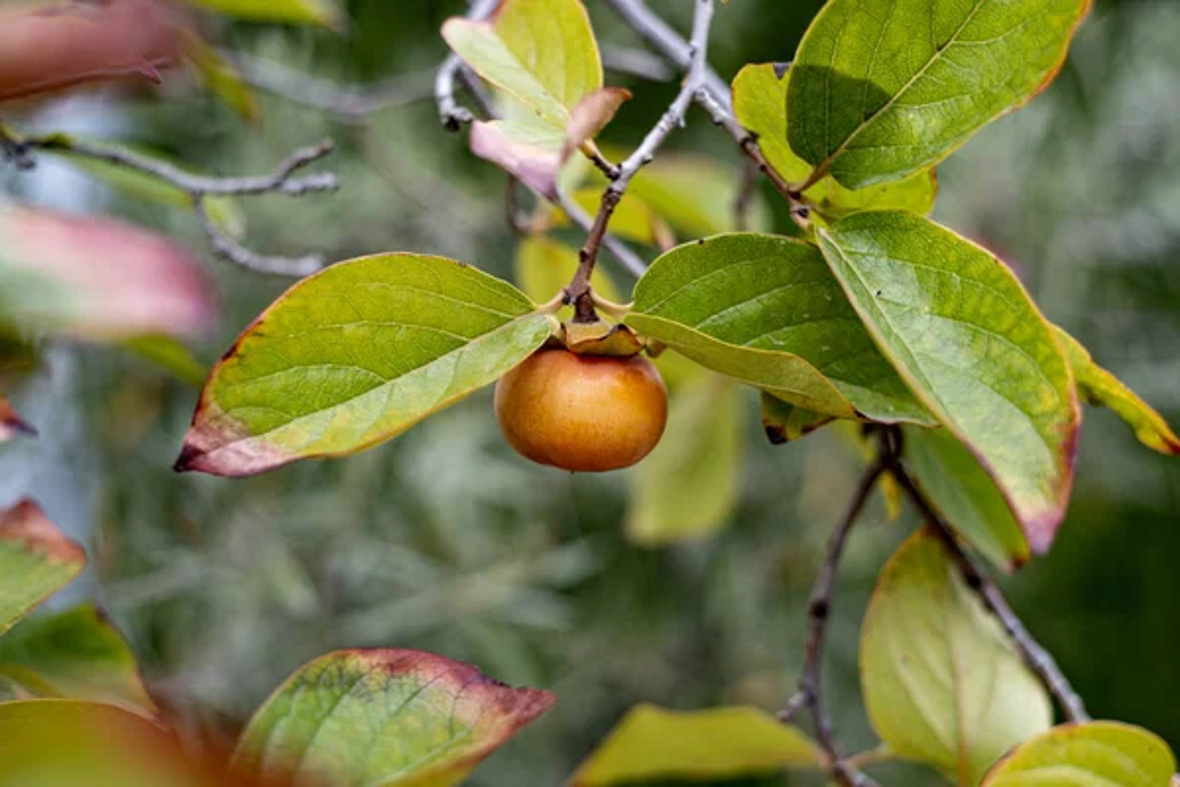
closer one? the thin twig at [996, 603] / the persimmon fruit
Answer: the persimmon fruit
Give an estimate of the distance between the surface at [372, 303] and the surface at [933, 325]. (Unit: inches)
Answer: about 5.0in
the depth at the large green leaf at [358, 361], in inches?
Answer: about 15.3in
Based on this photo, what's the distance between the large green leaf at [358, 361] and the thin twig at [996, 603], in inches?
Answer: about 8.9in
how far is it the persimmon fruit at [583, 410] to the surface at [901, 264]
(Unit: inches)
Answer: about 3.2in
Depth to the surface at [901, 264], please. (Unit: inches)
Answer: about 15.8in
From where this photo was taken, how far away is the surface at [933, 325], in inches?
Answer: about 15.4in
